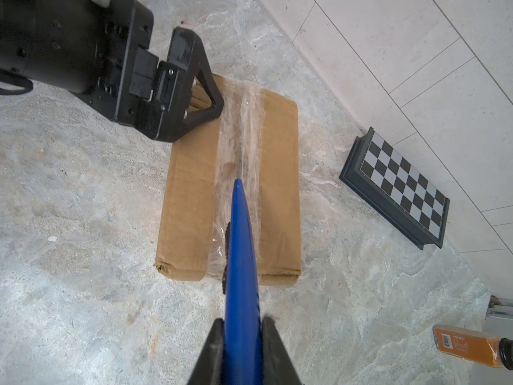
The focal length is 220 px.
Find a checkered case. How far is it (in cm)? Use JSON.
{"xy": [379, 174], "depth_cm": 44.0}
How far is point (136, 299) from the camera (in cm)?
28.6
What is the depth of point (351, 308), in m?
0.388
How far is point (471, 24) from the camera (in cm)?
33.5
